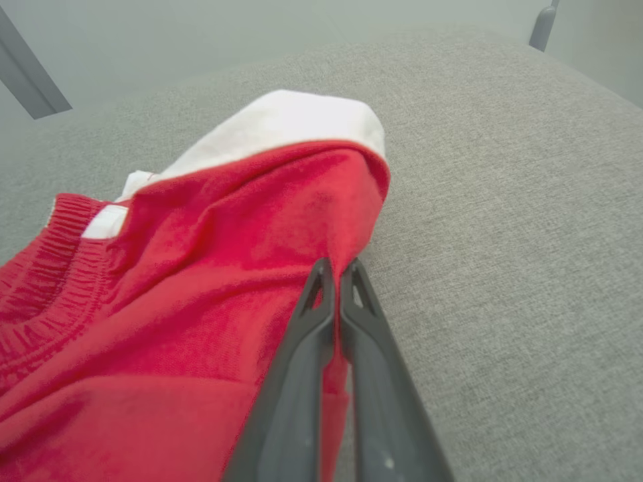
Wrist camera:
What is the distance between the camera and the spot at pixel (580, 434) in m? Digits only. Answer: 0.113
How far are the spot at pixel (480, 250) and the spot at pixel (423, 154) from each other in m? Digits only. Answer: 0.076
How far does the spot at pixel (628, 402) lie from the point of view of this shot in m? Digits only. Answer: 0.117
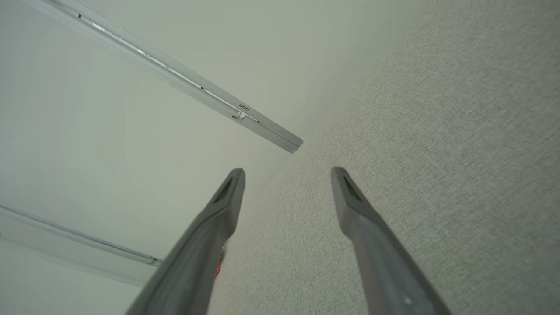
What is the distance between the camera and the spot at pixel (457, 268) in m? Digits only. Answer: 0.139
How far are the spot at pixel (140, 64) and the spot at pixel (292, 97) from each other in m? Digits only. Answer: 0.489
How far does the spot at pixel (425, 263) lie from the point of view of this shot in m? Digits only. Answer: 0.156
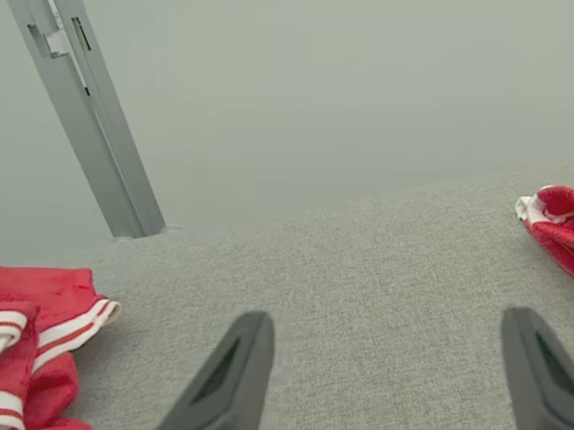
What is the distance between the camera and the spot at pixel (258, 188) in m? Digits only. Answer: 0.773
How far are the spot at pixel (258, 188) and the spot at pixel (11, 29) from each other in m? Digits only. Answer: 0.325
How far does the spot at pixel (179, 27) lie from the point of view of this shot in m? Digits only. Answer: 0.695
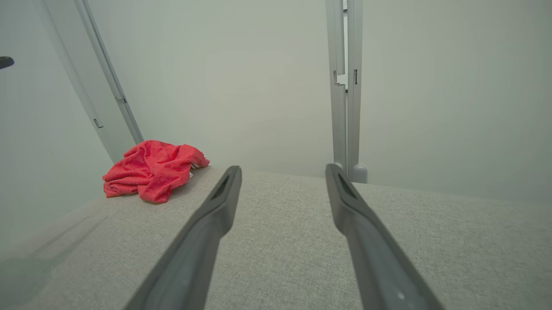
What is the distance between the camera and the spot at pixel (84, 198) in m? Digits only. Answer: 0.734
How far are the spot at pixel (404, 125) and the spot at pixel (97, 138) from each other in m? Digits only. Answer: 0.998
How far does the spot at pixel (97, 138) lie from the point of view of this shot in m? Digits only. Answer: 0.759
